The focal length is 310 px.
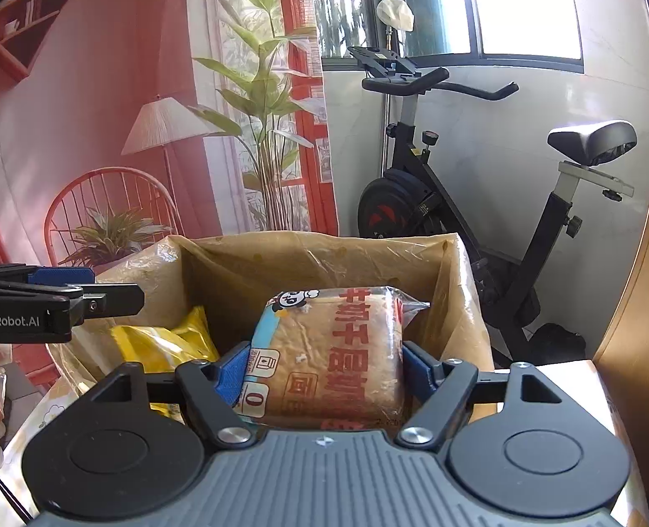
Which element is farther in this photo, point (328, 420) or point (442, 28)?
point (442, 28)

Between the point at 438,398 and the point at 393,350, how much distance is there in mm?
42

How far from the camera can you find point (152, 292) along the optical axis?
289 mm

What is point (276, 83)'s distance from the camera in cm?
77.8

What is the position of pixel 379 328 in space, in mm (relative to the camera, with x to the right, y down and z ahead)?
(21, 25, 119)

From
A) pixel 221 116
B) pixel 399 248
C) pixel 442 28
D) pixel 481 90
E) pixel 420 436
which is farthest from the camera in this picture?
pixel 442 28

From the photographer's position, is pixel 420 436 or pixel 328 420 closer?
pixel 420 436

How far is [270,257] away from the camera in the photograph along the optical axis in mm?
284

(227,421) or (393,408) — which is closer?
(227,421)

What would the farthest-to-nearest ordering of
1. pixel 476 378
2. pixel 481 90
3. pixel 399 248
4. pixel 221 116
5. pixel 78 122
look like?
1. pixel 481 90
2. pixel 221 116
3. pixel 78 122
4. pixel 399 248
5. pixel 476 378

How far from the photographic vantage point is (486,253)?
0.844 meters

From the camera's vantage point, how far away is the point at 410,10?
1.064 m

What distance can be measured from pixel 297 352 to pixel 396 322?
41 millimetres

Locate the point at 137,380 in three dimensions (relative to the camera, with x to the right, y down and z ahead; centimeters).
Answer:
(-5.3, 3.3, 7.3)

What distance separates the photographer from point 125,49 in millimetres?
518

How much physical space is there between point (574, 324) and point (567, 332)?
1.72 inches

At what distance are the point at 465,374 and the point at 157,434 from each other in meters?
0.083

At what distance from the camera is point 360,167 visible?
1417 millimetres

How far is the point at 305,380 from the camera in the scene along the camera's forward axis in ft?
0.349

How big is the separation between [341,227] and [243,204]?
0.638 meters

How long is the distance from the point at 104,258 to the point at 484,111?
1321 millimetres

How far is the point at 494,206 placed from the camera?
3.471 feet

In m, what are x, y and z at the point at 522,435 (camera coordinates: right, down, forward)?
(0.042, 0.036, 0.049)
